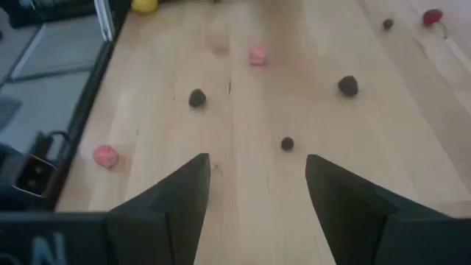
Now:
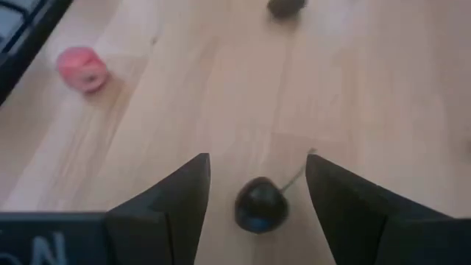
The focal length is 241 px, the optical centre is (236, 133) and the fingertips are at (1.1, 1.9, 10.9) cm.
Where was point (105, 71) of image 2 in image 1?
[116, 154]
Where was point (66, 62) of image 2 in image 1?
[98, 154]
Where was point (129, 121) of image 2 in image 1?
[133, 174]
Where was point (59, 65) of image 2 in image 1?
[94, 156]
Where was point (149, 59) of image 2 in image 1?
[136, 142]
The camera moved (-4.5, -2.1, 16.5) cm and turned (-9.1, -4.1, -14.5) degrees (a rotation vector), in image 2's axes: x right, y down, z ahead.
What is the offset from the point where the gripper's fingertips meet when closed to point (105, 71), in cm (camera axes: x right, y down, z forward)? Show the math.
Same point in image 1: (116, 154)
Lens distortion: small
With the camera's turn undone = (116, 154) rotated by (9.1, 4.1, 14.5) degrees = (139, 88)
Disparity in x = 139 - 105 = 34 px
Pixels from centre = 139 - 236 = -97 px
Depth = (focal length × move right - pixels from centre × move ahead) / disparity = (241 × (-4.5) - (-97) × 16.5) / 34 = (-1084.5 - (-1600.5)) / 34 = 516 / 34 = 15.2 cm
Right of the camera = (x - centre x) × depth / focal length = (105 - 236) × 15.2 / 241 = -8.3 cm
Down from the camera = (y - centre y) × depth / focal length = (71 - 133) × 15.2 / 241 = -3.9 cm
From the fingertips = (right, down, depth) - fingertips = (-8.3, -3.9, 15.2) - (1.1, 1.9, 10.9) = (-9.4, -5.8, 4.3) cm
Would the fingertips close on that exact spot? no
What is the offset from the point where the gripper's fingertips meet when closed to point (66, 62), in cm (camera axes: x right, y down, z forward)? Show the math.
Same point in image 1: (98, 154)
Lens distortion: small
With the camera's turn undone = (98, 154) rotated by (9.1, 4.1, 14.5) degrees = (123, 84)
Disparity in x = 123 - 66 = 57 px
Pixels from centre = 123 - 236 = -113 px
Depth = (focal length × move right - pixels from centre × move ahead) / disparity = (241 × (-4.5) - (-113) × 16.5) / 57 = (-1084.5 - (-1864.5)) / 57 = 780 / 57 = 13.7 cm
Right of the camera ≈ -9.8 cm
Down from the camera ≈ -4.1 cm
From the fingertips = (right, down, depth) - fingertips = (-9.8, -4.1, 13.7) - (1.1, 1.9, 10.9) = (-10.9, -6.0, 2.8) cm
Would the fingertips close on that exact spot? no
